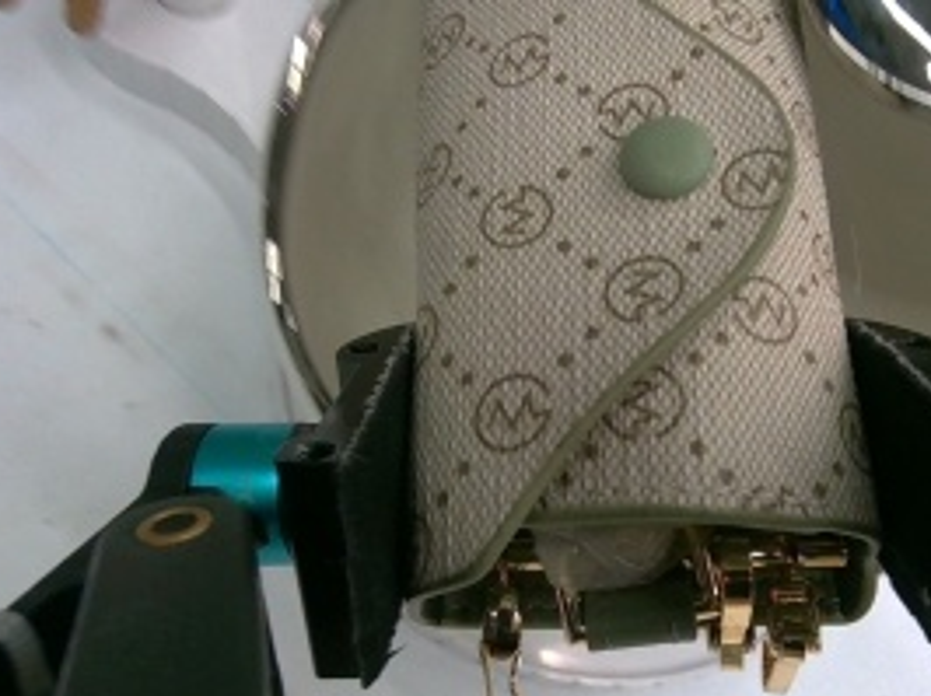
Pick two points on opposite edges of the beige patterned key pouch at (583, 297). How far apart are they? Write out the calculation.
Actual span ≈ 5.0 cm
Endpoints: (421, 297), (838, 297)
Span in pixels = 838 - 421 = 417 px
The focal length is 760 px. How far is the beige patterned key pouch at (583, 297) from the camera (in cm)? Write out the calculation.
Distance from the camera = focal length * actual span / span in pixels = 760 * 5.0 / 417 = 9.1 cm
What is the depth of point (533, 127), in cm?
9.2
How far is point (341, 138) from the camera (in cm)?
12.1
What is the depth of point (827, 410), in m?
0.087
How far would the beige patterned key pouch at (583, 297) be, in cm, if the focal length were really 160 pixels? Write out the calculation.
Distance from the camera = focal length * actual span / span in pixels = 160 * 5.0 / 417 = 1.9 cm
